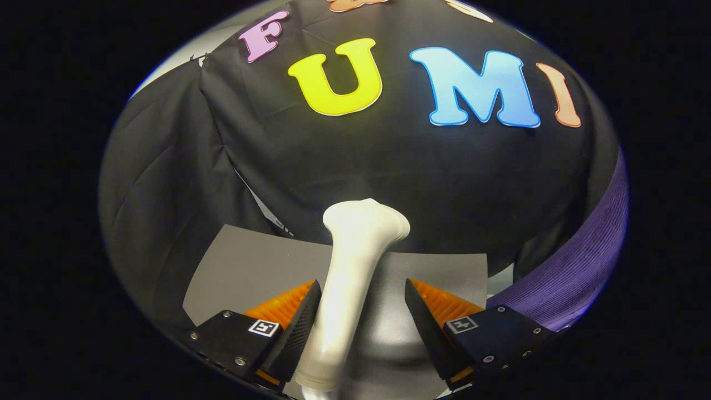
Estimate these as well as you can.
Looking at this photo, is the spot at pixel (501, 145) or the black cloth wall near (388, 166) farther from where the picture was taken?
The black cloth wall near (388, 166) sits farther back.

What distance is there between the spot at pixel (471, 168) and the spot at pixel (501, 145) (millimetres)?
Close to 142 millimetres.

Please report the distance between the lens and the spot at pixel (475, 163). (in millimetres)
It's about 482 millimetres away.

